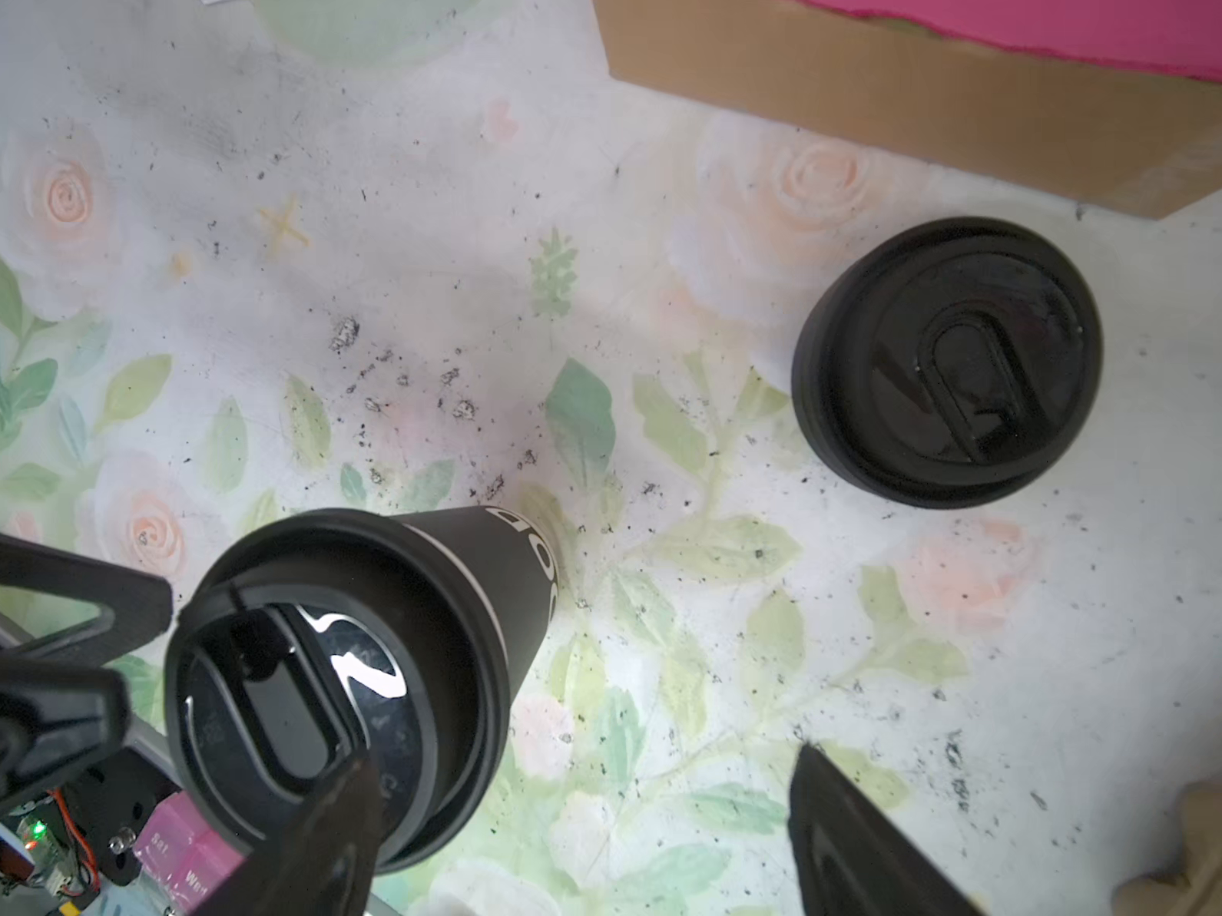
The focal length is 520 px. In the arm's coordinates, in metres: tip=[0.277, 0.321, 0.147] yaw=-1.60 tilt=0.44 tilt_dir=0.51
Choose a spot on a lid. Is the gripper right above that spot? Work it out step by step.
Lid: at (948, 348)
Where the gripper would land: (660, 572)
Error right in the image ~ 0.094 m
Error up in the image ~ 0.083 m
Image right, in the arm's axes = (cos(yaw), sin(yaw)) = (cos(-1.60), sin(-1.60)) = (-0.029, -1.000)
Image up, in the arm's axes = (-sin(yaw), cos(yaw)) = (1.000, -0.029)
Move = error right * image right + error up * image up = 0.094 * (-0.029, -1.000) + 0.083 * (1.000, -0.029) = (0.080, -0.096) m
New position = tip + move = (0.277, 0.321) + (0.080, -0.096) = (0.357, 0.225) m
Distance to move = sqrt(0.080**2 + (-0.096)**2) = 0.125 m
Lined up (within 0.02 m)? 0.125 >= 0.02, so no
